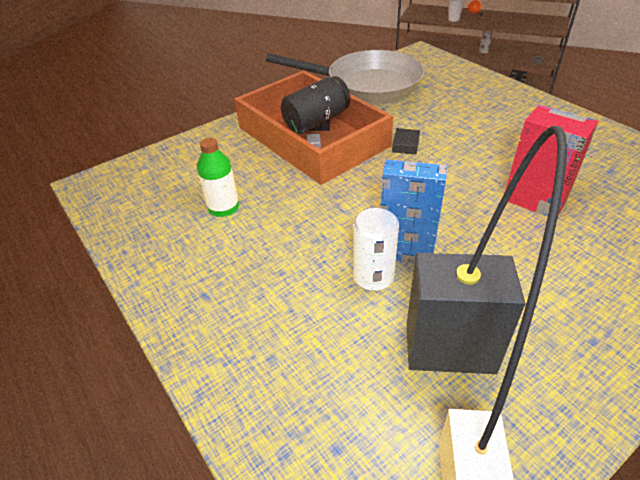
| the bottle at (217, 179) depth (from camera) (inches) | 33.8 |
| range delta the spot at pixel (74, 242) minus the box at (414, 204) (inches) | 52.9 |
| estimated 3D distance, the bottle at (217, 179) to the can at (375, 248) (inches) | 12.9 |
| the jar at (315, 104) camera depth (inches) | 38.3 |
| greater camera distance (the spot at pixel (60, 69), the spot at pixel (541, 337)) | spot at pixel (60, 69) |
| the can at (375, 248) depth from viewpoint (inches) | 27.6 |
